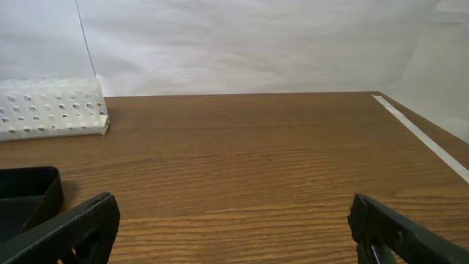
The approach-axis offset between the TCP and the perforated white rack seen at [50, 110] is 30.1cm.
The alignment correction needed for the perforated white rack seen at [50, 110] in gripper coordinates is 32.1cm to the left and 8.4cm down.
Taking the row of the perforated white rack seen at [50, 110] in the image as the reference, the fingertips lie below it.
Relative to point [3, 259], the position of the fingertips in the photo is higher.
